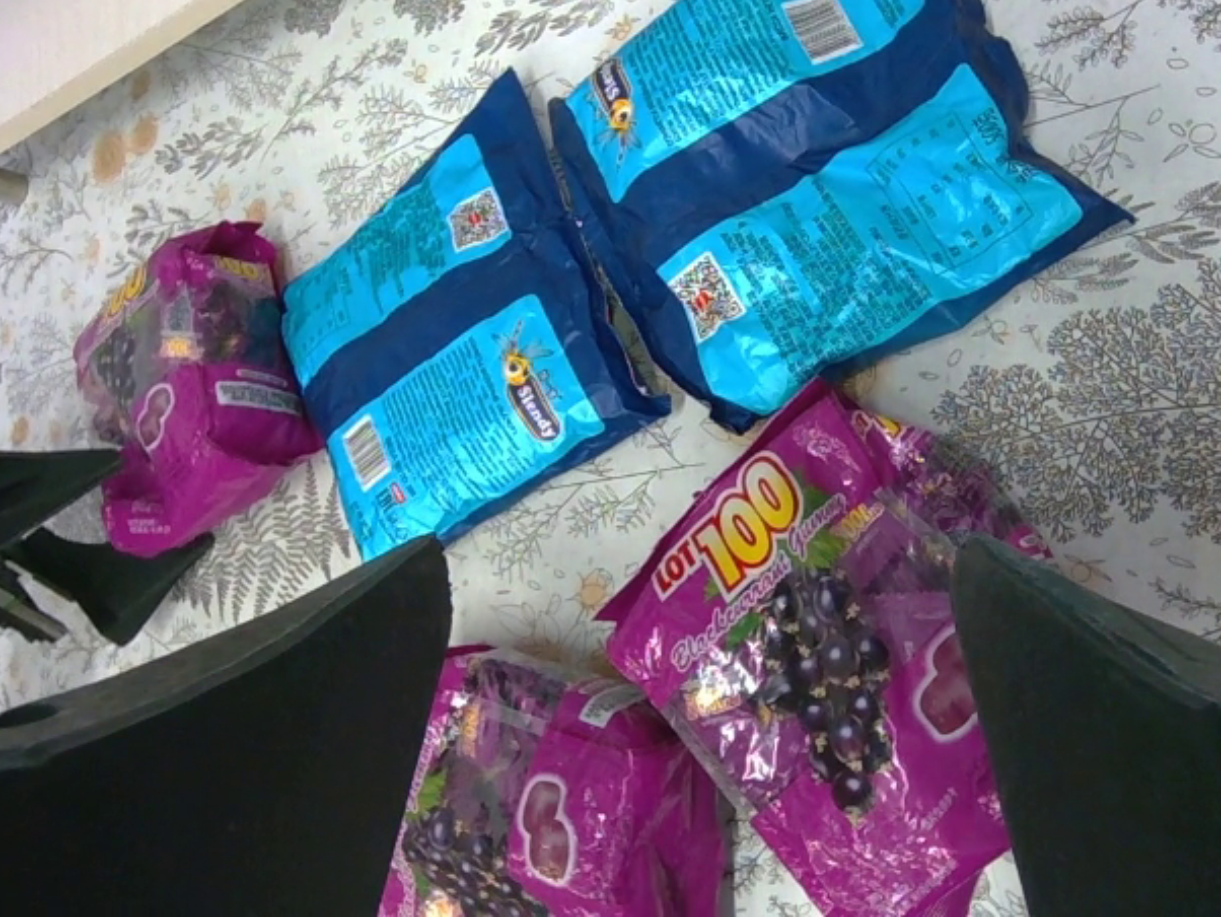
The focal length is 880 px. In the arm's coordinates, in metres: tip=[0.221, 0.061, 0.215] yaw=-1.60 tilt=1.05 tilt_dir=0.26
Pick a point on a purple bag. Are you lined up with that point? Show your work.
Purple bag: pixel (781, 642)
Where the gripper would land if lowered vertically: (928, 538)
Offset right in the image ≈ -0.046 m
Offset up in the image ≈ -0.034 m
Image right, in the arm's axes = (cos(yaw), sin(yaw)) = (cos(-1.60), sin(-1.60)) = (-0.029, -1.000)
Image up, in the arm's axes = (-sin(yaw), cos(yaw)) = (1.000, -0.029)
Move = offset right × image right + offset up × image up = -0.046 × (-0.029, -1.000) + (-0.034) × (1.000, -0.029) = (-0.033, 0.047) m
New position = tip + move = (0.221, 0.061) + (-0.033, 0.047) = (0.188, 0.108) m
Length of the move = √((-0.033)² + 0.047²) = 0.057 m
Lined up (within 0.02 m)? 0.057 ≥ 0.02, so no
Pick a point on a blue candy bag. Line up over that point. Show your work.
Blue candy bag: pixel (812, 181)
Where the gripper would land if lowered vertically: (928, 538)
Offset right in the image ≈ -0.041 m
Offset up in the image ≈ 0.138 m
Image right, in the arm's axes = (cos(yaw), sin(yaw)) = (cos(-1.60), sin(-1.60)) = (-0.029, -1.000)
Image up, in the arm's axes = (-sin(yaw), cos(yaw)) = (1.000, -0.029)
Move = offset right × image right + offset up × image up = -0.041 × (-0.029, -1.000) + 0.138 × (1.000, -0.029) = (0.139, 0.037) m
New position = tip + move = (0.221, 0.061) + (0.139, 0.037) = (0.360, 0.098) m
Length of the move = √(0.139² + 0.037²) = 0.144 m
Already lined up (within 0.02 m)? 0.144 ≥ 0.02, so no
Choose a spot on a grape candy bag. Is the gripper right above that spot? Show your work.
Grape candy bag: pixel (185, 378)
Where the gripper would land if lowered vertically: (928, 538)
Offset right in the image ≈ -0.351 m
Offset up in the image ≈ 0.080 m
Image right, in the arm's axes = (cos(yaw), sin(yaw)) = (cos(-1.60), sin(-1.60)) = (-0.029, -1.000)
Image up, in the arm's axes = (-sin(yaw), cos(yaw)) = (1.000, -0.029)
Move = offset right × image right + offset up × image up = -0.351 × (-0.029, -1.000) + 0.080 × (1.000, -0.029) = (0.090, 0.349) m
New position = tip + move = (0.221, 0.061) + (0.090, 0.349) = (0.311, 0.410) m
Length of the move = √(0.090² + 0.349²) = 0.360 m
Lined up (within 0.02 m)? 0.360 ≥ 0.02, so no
